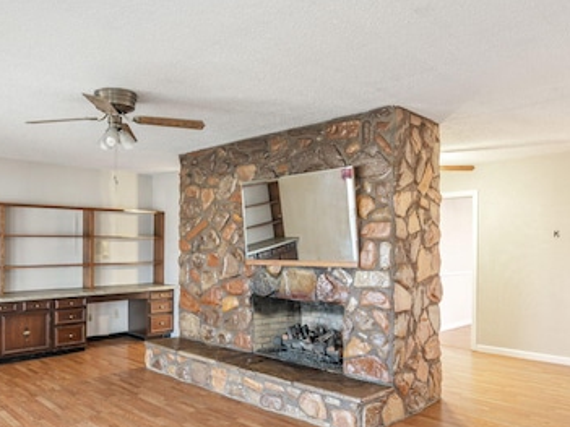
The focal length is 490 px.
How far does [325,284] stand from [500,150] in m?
2.90

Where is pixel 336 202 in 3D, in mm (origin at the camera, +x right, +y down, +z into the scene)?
(413, -83, 4254)

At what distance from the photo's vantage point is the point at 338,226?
14.0 feet

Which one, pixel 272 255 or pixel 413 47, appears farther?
pixel 272 255

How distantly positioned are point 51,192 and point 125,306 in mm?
2073

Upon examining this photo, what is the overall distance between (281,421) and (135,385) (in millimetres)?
1669

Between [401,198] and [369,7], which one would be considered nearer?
[369,7]

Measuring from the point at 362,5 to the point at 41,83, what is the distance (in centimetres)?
216

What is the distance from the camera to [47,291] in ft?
20.1

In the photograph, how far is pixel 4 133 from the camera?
181 inches

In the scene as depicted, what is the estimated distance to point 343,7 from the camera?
2377 millimetres

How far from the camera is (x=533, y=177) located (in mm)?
6580

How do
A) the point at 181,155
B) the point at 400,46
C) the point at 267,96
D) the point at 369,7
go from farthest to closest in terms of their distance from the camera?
the point at 181,155 > the point at 267,96 > the point at 400,46 > the point at 369,7

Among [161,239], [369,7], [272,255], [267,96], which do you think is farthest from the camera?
[161,239]

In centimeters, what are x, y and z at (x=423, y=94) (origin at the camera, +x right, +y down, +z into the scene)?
(96, -84, 378)

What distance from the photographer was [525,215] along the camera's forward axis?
260 inches

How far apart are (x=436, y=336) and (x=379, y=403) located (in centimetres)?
110

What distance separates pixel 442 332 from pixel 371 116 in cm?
546

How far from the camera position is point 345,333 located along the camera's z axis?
4221 millimetres

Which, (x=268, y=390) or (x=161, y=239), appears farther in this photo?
(x=161, y=239)

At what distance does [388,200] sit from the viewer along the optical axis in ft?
13.4

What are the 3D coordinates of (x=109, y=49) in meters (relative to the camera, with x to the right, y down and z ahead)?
(-0.99, -0.91, 2.68)

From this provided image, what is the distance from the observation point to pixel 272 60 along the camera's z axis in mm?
2995
